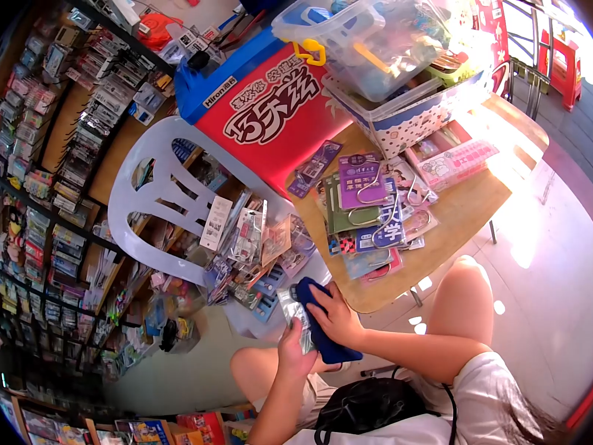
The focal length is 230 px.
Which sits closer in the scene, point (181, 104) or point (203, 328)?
point (181, 104)

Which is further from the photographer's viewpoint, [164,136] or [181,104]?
[164,136]

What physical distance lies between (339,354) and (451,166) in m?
0.396

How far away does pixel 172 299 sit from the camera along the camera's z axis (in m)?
1.482

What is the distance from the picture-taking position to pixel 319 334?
1.237ft

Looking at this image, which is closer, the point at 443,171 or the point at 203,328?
the point at 443,171

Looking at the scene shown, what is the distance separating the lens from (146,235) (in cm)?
130.7

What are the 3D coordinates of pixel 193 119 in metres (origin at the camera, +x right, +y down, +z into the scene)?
(-0.211, -0.211, 0.398)

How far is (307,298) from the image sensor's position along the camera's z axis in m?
0.392

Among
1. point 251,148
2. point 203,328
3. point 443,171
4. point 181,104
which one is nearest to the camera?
point 443,171

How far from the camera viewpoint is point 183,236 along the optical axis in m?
1.363

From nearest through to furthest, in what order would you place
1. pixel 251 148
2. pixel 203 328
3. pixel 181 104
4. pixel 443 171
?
pixel 443 171
pixel 181 104
pixel 251 148
pixel 203 328

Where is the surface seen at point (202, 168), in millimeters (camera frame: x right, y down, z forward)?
(-452, -260, 1019)

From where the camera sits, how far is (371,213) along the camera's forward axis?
1.154 feet

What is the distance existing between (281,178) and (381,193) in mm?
317

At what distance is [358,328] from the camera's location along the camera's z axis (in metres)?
0.349

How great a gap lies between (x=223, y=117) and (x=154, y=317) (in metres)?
1.720

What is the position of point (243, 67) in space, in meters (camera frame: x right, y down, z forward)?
(-0.100, -0.296, 0.353)

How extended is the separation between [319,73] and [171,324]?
1575mm

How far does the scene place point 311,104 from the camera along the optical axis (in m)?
0.470

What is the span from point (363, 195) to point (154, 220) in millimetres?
1317

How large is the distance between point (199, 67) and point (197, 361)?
172.4cm

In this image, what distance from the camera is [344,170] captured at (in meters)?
0.411
